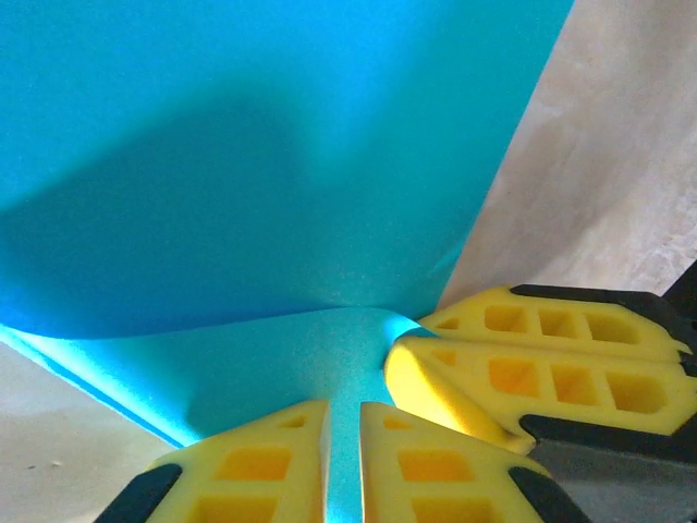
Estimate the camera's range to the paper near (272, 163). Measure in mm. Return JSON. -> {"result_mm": 69}
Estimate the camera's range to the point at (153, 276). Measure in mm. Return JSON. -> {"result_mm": 64}
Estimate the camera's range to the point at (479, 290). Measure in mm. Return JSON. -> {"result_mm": 132}
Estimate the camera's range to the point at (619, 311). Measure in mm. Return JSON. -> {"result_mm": 107}
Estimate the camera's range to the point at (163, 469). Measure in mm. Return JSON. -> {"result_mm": 62}
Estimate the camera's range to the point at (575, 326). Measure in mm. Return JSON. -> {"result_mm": 105}
